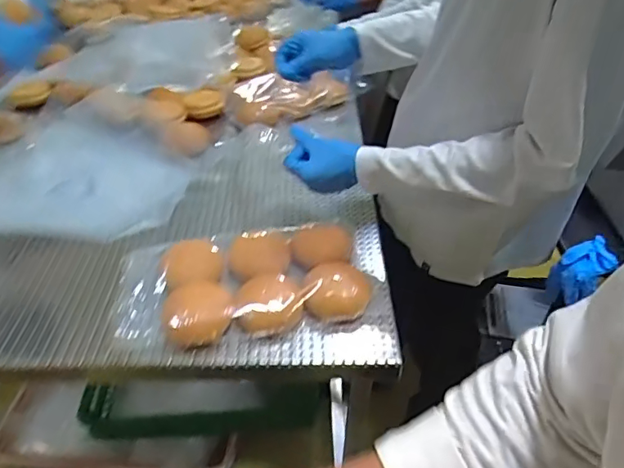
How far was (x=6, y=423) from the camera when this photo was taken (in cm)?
129.5

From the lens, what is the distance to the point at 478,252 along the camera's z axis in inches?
32.69

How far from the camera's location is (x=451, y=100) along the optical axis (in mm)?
660

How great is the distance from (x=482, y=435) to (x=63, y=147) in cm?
90.3

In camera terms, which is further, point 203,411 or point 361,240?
point 203,411

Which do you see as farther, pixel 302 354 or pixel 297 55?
pixel 297 55

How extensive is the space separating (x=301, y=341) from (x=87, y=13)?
1.399m

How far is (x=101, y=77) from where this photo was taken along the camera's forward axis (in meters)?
1.328

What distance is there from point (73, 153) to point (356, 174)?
570 millimetres

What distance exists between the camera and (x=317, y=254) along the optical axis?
77.2 cm

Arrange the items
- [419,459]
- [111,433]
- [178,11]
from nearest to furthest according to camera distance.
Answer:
[419,459] → [111,433] → [178,11]

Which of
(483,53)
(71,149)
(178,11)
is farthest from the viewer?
(178,11)

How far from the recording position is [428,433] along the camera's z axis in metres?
0.402

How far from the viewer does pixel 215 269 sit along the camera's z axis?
29.92 inches

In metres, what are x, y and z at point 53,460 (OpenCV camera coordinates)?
(-0.650, 0.569, 1.279)

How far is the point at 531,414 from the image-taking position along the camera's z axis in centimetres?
37.0

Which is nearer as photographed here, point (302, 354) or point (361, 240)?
point (302, 354)

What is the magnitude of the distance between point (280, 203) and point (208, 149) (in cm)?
22.1

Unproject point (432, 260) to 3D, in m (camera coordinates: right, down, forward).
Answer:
(0.204, 0.045, 0.865)

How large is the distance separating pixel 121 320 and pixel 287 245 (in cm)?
27.9

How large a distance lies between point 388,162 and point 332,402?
30.93 inches

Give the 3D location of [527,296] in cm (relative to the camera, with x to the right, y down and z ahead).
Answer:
(59.3, 17.2, 140.1)

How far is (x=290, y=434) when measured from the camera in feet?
4.351
